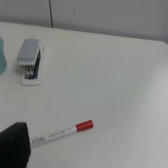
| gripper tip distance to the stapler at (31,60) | 444 millimeters |
